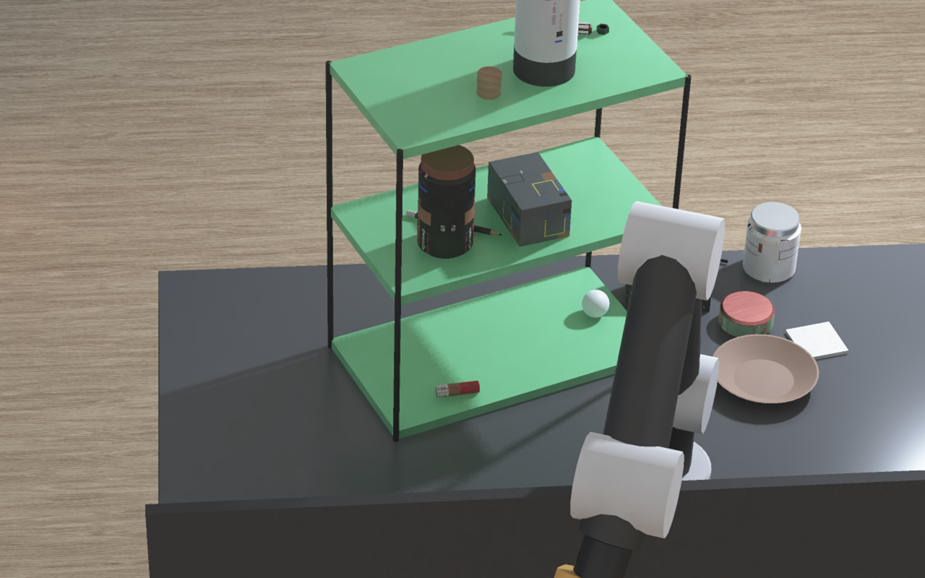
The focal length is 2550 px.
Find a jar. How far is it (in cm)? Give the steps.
Position in the image: (446, 202)
Opposite edges: (444, 258), (447, 148)
Span in the image = √((447 - 444)² + (258 - 148)²) = 110 px
Physical span ≈ 16.1 cm
Depth = focal length · physical span / span in the image = 2550 · 16.1 / 110 = 373.2 cm
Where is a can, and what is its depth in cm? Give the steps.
Position in the image: (746, 314)
Opposite edges: (719, 314), (774, 314)
Span in the image = 774 - 719 = 55 px
Physical span ≈ 8.5 cm
Depth = focal length · physical span / span in the image = 2550 · 8.5 / 55 = 394.1 cm
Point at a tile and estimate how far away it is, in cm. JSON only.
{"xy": [818, 340], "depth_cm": 395.2}
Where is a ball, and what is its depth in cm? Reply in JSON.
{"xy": [595, 303], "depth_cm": 393.9}
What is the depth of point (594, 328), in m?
3.946
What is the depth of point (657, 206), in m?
3.331
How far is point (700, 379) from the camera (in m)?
3.533
